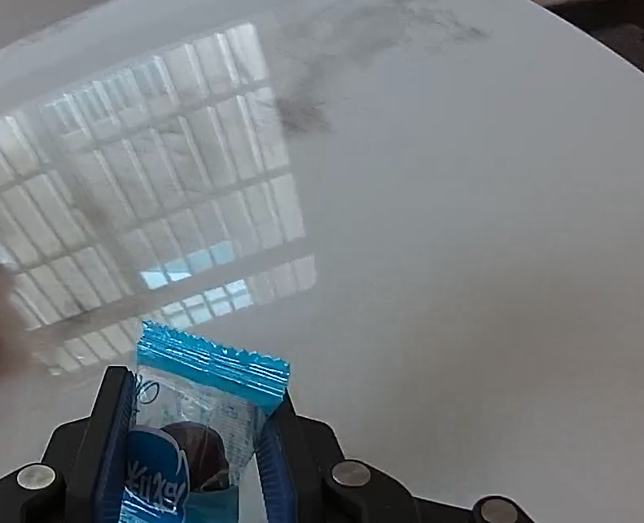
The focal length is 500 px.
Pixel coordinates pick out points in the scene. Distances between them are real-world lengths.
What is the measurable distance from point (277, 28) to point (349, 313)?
25.4cm

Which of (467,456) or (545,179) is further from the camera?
(545,179)

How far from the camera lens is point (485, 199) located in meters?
0.198

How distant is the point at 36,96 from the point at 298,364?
1.104ft

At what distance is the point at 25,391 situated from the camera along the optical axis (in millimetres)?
161

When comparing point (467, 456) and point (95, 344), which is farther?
point (95, 344)

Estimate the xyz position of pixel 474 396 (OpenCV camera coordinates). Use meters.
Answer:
(0.048, 0.040, 0.144)

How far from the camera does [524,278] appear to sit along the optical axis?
170mm

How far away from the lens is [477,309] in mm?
164

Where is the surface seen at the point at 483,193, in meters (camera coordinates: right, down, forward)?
(0.068, -0.027, 0.200)

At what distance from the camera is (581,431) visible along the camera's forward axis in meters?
0.130

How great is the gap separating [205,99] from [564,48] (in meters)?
0.232

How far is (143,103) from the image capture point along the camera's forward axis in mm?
294

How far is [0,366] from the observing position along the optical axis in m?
0.169

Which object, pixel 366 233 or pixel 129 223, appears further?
pixel 129 223

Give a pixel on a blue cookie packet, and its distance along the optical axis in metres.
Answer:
(195, 457), 0.092 metres

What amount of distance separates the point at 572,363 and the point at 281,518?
11.3cm

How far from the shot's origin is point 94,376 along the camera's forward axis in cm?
16.3
